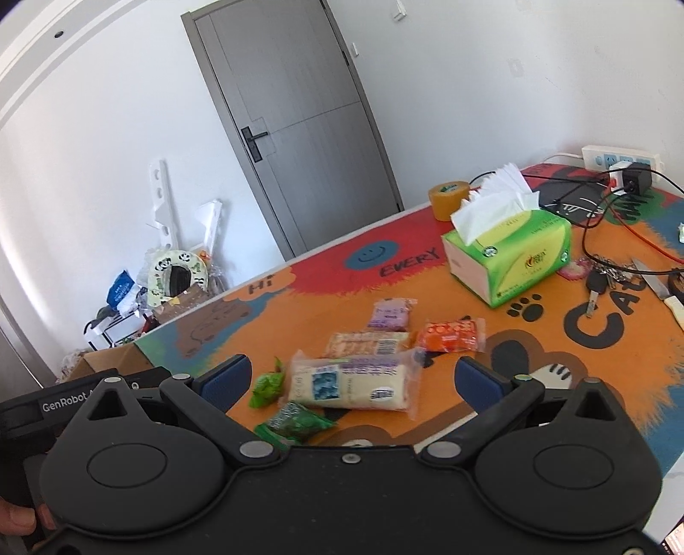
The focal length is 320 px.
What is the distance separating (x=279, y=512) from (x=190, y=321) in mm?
616

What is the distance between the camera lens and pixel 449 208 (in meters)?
0.531

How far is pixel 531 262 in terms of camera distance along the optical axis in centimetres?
30.1

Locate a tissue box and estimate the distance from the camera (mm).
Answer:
(513, 261), 293 mm

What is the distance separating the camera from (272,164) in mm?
1812

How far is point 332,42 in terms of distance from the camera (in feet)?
5.156

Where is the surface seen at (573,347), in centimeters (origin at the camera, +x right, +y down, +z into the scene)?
(20.0, 6.0, 23.4)

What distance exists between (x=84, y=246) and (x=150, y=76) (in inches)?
48.34

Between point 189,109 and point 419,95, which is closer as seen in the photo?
point 419,95

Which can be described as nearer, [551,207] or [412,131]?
[551,207]

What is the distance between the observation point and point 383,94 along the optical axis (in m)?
1.515

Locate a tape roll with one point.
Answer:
(449, 199)

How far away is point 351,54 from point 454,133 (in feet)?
3.432

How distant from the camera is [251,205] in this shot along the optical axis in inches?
73.76

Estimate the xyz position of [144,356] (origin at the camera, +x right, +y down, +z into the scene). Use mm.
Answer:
(-265, 97, 339)

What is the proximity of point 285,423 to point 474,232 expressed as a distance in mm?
267

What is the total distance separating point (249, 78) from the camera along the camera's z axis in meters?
1.558

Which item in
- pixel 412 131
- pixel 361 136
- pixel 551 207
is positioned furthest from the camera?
pixel 361 136

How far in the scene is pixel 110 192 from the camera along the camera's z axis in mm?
1575
